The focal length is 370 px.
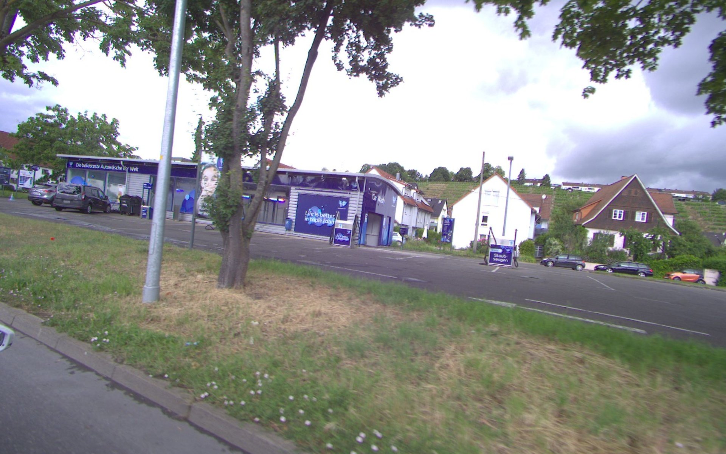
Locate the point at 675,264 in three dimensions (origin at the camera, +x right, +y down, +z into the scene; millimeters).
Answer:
(30869, 2612, 37076)

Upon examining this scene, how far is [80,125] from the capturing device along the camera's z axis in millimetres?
40718

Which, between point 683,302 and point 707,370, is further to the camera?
point 683,302

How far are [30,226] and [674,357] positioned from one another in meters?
13.9

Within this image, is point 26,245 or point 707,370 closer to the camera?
point 707,370

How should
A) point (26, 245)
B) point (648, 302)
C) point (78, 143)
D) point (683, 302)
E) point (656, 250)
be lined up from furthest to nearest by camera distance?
1. point (78, 143)
2. point (656, 250)
3. point (683, 302)
4. point (648, 302)
5. point (26, 245)

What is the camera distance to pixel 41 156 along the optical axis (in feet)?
124

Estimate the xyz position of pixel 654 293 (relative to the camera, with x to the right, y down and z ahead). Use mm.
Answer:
(10476, 1940, 13500)

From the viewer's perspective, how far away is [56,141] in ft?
133

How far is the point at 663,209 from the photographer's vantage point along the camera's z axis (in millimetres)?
44899

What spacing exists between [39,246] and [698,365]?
11042 millimetres

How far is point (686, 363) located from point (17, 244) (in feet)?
37.1

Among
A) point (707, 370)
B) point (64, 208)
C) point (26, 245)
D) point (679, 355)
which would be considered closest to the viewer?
point (707, 370)

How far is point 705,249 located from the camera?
155 ft

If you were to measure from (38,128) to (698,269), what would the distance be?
7322 cm

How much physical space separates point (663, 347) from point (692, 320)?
16.9 feet

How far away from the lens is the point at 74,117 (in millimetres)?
44593

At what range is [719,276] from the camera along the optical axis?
1436 inches

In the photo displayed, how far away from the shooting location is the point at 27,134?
3960 cm

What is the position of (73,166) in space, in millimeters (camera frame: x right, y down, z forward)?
(-24693, -5767, 31591)

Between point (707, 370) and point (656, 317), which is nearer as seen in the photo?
point (707, 370)

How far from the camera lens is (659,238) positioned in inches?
1647

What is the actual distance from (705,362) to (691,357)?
12 centimetres
